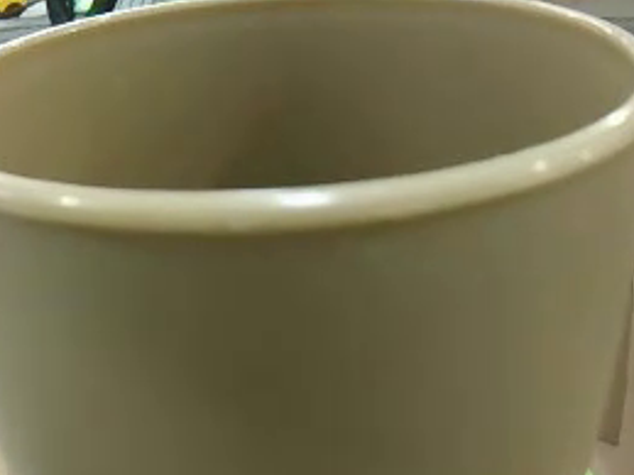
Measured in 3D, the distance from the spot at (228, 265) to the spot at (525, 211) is 1 inch.
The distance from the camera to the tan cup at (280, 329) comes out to 3 inches.
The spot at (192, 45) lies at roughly 5 inches from the camera.
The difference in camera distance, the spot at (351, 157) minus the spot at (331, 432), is 2 inches.
